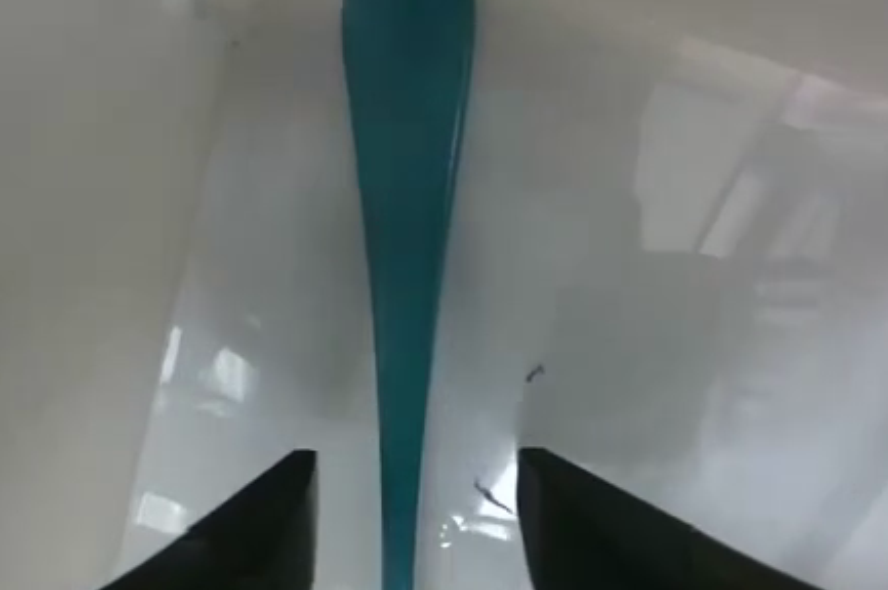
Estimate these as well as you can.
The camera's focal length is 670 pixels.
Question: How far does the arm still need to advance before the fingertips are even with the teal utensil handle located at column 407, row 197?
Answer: 0.9cm in the pointing direction.

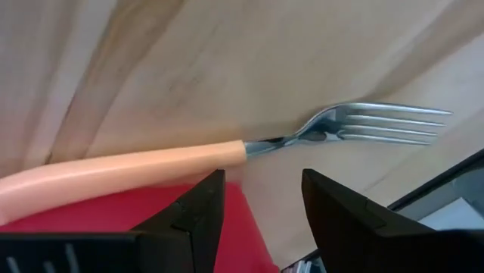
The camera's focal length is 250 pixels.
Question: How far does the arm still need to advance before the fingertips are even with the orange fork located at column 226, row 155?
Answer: 1.0cm in the pointing direction.

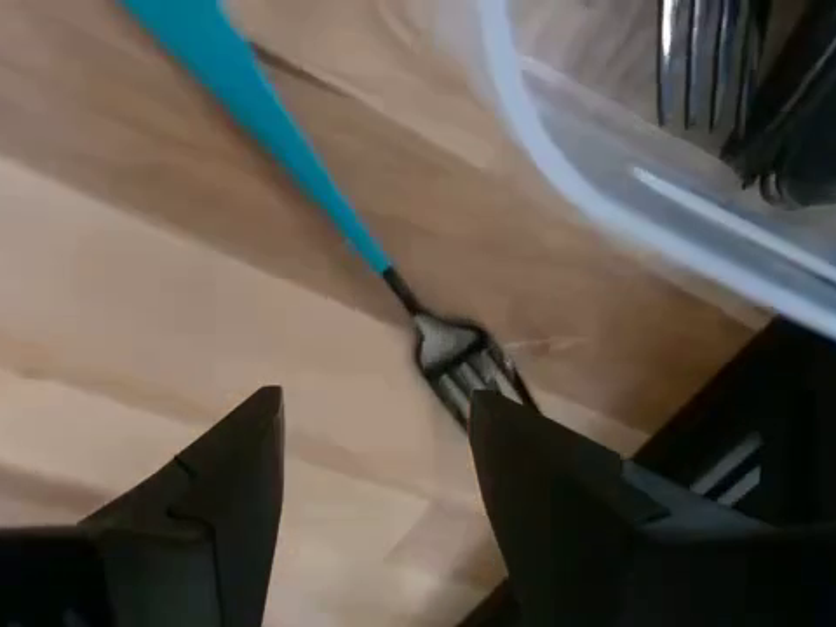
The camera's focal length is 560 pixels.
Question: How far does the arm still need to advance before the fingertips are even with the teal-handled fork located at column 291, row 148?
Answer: 3.3cm in the pointing direction.

